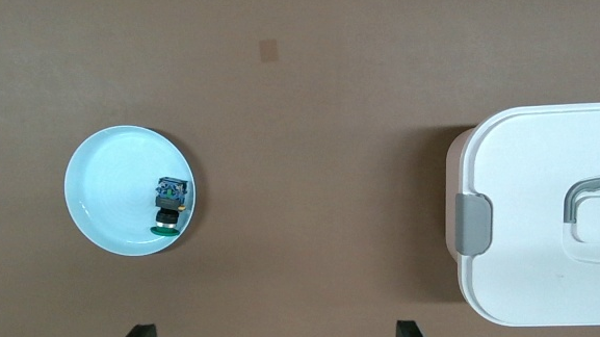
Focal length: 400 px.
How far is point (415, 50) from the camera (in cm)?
54.6
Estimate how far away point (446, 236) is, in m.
0.561
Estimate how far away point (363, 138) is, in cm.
56.2
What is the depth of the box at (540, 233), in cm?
42.5
